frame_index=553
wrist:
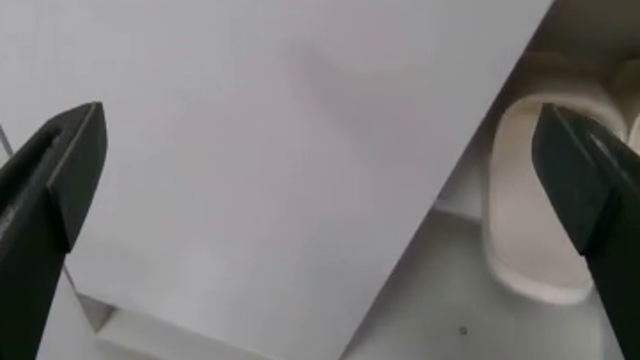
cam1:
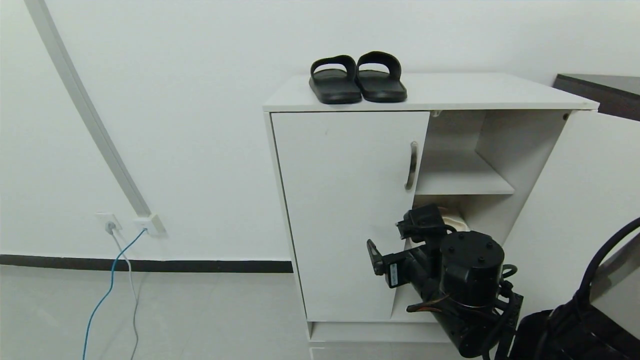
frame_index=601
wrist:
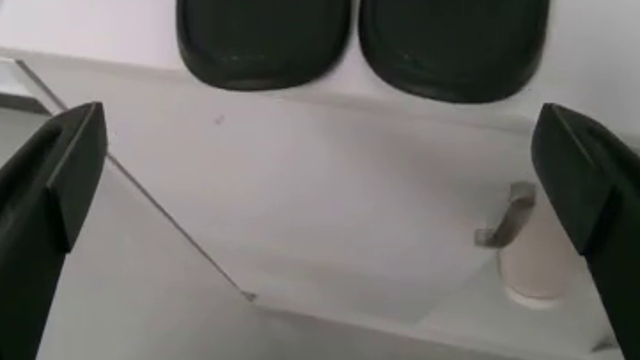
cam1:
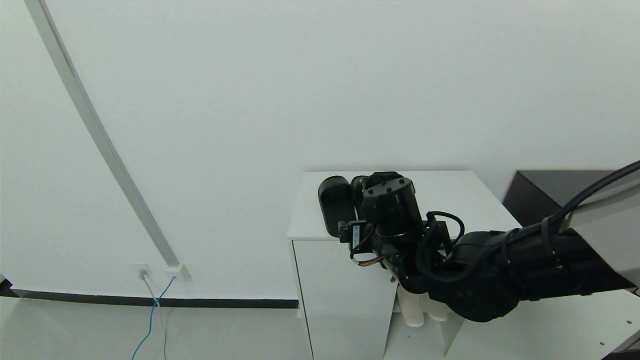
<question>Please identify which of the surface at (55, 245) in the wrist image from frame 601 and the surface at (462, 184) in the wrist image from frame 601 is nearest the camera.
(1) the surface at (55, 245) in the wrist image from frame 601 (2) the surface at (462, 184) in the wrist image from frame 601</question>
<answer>1</answer>
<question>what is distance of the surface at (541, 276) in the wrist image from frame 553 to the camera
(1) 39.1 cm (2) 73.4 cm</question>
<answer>1</answer>
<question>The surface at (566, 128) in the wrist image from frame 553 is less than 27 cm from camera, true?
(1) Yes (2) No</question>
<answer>1</answer>
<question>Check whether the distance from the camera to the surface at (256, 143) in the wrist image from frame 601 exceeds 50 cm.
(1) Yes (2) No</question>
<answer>2</answer>
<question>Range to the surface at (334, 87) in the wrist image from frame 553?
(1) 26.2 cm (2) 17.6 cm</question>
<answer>1</answer>
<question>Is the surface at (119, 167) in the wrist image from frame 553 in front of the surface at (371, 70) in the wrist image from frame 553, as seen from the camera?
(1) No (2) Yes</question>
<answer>1</answer>
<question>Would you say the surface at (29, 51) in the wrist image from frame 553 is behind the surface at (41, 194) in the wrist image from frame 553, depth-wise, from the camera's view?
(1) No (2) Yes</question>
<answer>2</answer>
